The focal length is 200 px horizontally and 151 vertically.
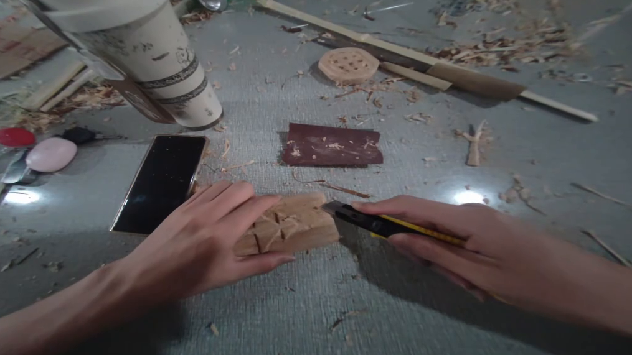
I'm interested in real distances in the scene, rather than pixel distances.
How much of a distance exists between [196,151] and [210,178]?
0.160 ft

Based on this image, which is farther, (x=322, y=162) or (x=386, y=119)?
(x=386, y=119)

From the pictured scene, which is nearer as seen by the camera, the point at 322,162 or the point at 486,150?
the point at 322,162

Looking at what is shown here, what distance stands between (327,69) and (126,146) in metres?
0.324

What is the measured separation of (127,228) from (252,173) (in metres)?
0.158

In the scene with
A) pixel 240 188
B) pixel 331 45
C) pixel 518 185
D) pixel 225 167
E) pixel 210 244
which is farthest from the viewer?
pixel 331 45

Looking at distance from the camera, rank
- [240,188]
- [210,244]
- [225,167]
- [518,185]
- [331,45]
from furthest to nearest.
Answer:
1. [331,45]
2. [518,185]
3. [225,167]
4. [240,188]
5. [210,244]

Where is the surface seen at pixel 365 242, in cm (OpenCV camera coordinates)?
(4.6, 8.6, 21.9)

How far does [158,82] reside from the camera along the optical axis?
0.472ft

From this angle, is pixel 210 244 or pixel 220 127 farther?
pixel 220 127

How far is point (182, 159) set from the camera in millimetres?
213

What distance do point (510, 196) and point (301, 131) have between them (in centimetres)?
24.3

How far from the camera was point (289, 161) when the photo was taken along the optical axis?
0.234m

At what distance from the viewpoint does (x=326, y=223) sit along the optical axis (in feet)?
0.670

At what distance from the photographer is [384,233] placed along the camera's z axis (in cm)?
19.1

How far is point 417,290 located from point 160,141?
349 mm

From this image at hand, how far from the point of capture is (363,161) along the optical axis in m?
0.237

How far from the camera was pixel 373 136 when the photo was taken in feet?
0.852

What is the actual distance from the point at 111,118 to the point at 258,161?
0.249 m

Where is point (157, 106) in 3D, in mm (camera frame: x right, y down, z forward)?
(-162, -97, 167)

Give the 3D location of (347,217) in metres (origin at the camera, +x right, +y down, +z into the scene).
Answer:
(0.027, 0.051, 0.204)

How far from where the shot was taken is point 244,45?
313mm

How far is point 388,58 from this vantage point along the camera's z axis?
0.312m
